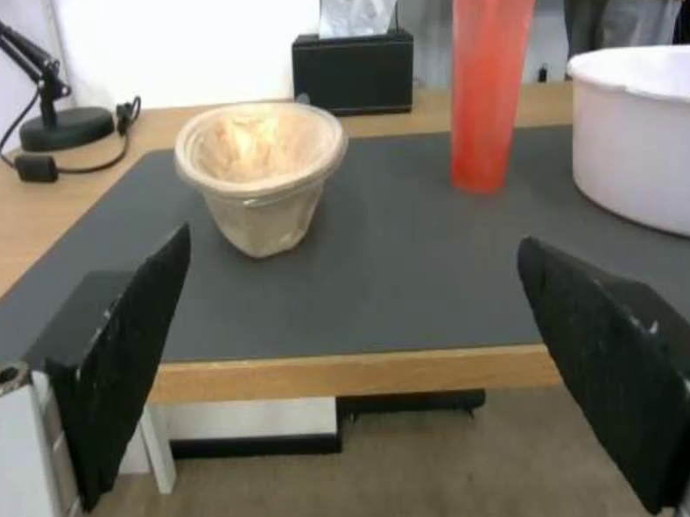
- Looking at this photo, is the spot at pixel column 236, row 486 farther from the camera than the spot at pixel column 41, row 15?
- yes
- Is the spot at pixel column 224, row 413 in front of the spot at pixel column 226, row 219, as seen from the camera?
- no
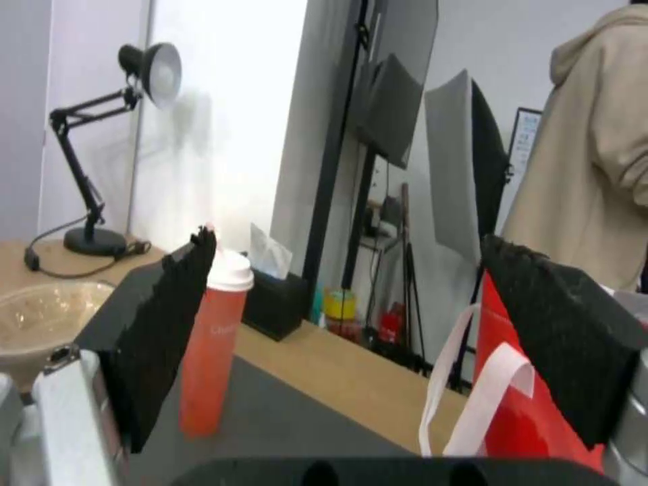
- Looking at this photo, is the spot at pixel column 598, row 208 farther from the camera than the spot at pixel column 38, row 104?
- no
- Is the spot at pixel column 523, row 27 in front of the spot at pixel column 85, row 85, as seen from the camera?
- no
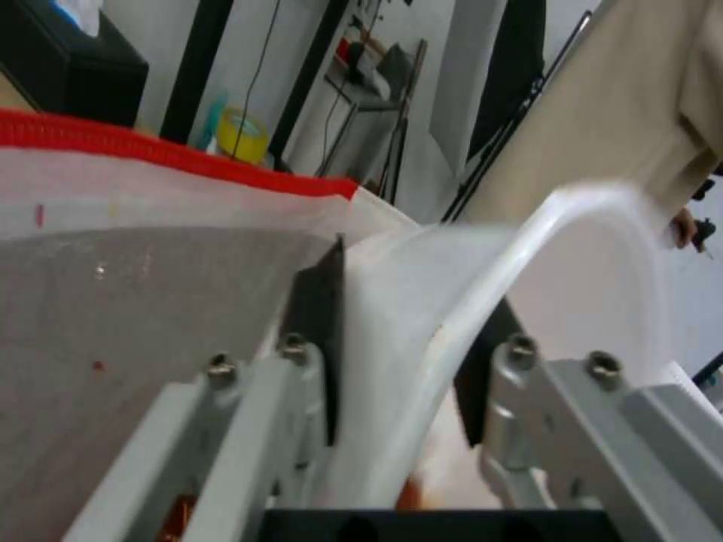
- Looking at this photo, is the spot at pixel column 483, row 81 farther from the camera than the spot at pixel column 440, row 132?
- no
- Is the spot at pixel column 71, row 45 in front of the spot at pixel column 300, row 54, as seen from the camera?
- yes
